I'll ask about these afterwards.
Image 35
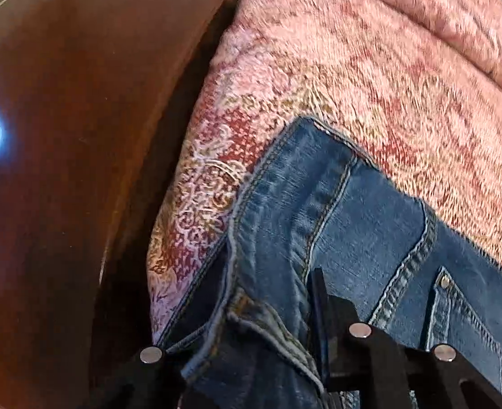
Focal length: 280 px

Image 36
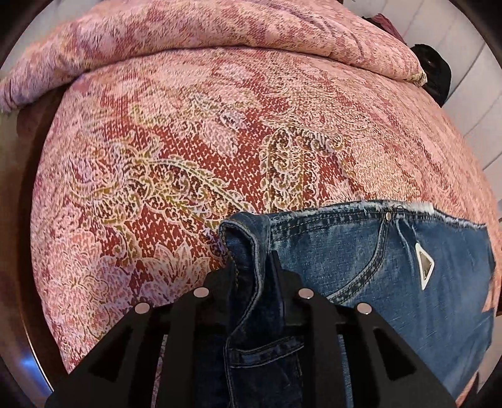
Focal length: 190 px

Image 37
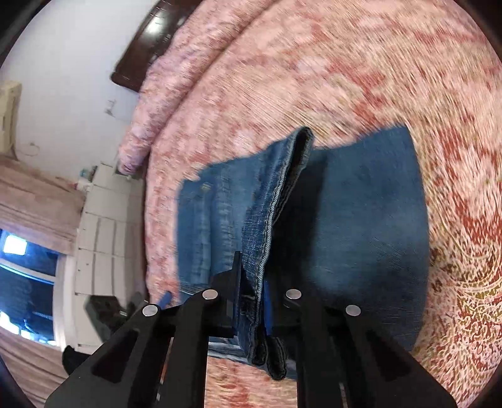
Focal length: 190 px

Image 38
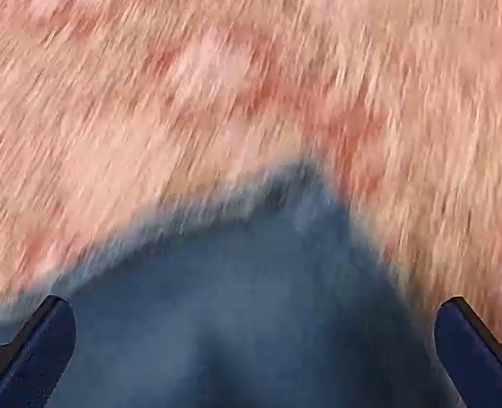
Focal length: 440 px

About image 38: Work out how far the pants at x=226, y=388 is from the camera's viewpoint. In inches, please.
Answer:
Approximately 6.6 inches.
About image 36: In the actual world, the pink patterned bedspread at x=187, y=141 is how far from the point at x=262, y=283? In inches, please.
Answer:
Straight line: 4.6 inches.
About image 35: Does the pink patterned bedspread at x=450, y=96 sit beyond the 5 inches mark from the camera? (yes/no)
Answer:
yes
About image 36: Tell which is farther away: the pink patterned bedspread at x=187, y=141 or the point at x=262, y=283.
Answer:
the pink patterned bedspread at x=187, y=141
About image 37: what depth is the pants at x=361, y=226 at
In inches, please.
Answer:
About 4.9 inches.
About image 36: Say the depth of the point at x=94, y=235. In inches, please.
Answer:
The point at x=94, y=235 sits about 3.7 inches away.
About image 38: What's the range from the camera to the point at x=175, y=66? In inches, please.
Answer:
It's roughly 9.4 inches from the lens.
